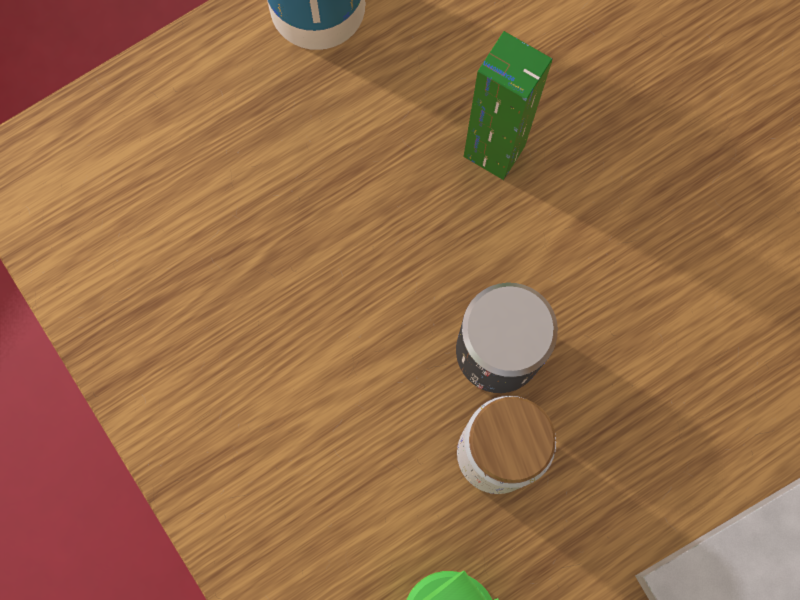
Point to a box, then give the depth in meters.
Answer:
(505, 104), 0.865 meters

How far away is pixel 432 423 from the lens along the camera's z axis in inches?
38.52

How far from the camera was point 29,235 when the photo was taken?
101.2 centimetres

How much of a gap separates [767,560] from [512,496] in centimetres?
21.0

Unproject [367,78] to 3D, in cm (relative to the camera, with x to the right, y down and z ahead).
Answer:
(-3.0, -20.1, 104.2)

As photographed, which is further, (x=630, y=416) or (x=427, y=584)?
(x=630, y=416)

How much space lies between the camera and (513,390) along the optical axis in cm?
97.5

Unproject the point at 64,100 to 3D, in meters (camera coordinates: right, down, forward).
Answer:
(-0.303, -0.180, 1.038)

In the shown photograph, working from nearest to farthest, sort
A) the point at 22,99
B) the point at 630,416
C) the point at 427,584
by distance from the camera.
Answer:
the point at 427,584 → the point at 630,416 → the point at 22,99

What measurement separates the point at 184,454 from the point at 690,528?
0.430 m

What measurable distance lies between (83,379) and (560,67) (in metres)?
0.506

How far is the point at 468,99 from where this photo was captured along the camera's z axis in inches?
40.87

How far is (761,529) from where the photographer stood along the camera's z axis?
3.044 ft

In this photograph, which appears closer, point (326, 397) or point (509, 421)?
point (509, 421)

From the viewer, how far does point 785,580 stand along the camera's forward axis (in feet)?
3.017

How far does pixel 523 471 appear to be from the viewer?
827mm

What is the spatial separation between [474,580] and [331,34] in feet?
1.600

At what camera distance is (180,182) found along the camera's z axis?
1.022 meters
